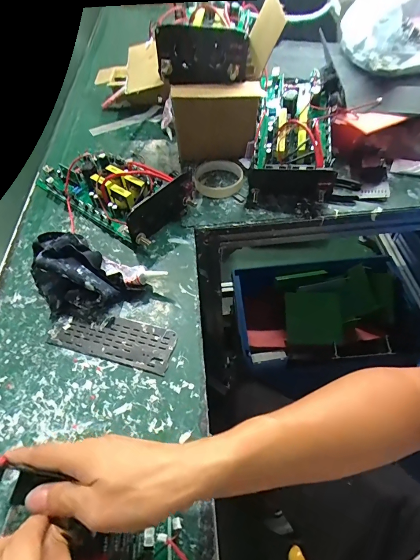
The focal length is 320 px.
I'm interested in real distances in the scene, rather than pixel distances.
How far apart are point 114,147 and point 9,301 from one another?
0.376m

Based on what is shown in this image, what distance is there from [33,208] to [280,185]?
41.7 centimetres

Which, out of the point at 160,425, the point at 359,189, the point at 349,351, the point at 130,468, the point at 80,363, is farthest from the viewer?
the point at 349,351

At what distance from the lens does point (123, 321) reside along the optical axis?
0.413 m

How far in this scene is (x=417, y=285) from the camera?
3.577ft

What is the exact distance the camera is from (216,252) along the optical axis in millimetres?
567

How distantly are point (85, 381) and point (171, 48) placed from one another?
475 millimetres

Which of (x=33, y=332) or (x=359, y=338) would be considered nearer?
(x=33, y=332)

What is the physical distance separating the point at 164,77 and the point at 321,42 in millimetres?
299

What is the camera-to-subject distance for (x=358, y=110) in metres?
0.543

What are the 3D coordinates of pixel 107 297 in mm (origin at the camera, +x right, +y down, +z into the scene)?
(-128, 22, 404)

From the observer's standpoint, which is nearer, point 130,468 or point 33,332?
point 130,468

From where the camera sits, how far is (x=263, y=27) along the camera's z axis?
52.6cm

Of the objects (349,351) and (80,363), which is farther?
(349,351)

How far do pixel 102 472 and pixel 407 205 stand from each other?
55.1 cm

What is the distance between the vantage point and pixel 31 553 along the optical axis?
194 mm

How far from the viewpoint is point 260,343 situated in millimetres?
1050

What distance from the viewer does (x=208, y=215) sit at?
0.523 metres

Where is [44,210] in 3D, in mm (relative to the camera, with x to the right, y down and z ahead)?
(-277, -116, 541)

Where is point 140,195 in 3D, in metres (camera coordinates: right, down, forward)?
(-0.110, -0.135, 0.513)

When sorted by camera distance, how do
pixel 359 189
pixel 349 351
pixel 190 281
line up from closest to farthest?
pixel 190 281 → pixel 359 189 → pixel 349 351

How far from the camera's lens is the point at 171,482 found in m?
0.220

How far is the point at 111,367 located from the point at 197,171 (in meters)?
0.369
